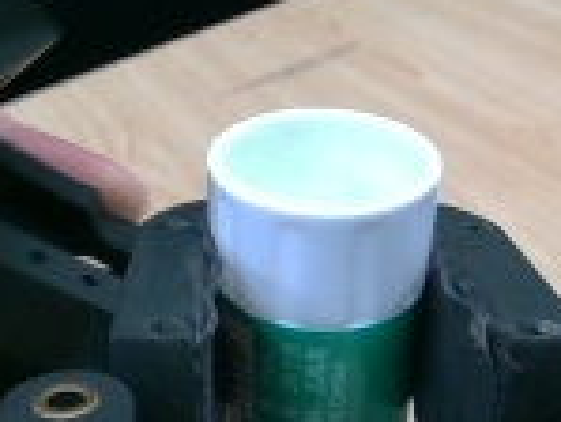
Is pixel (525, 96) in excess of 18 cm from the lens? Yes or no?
Yes
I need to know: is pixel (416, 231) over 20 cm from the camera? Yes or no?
No
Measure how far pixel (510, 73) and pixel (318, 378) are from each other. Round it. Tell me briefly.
They're about 39 cm apart.
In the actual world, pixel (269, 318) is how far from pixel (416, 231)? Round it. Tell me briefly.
About 2 cm, straight-line.
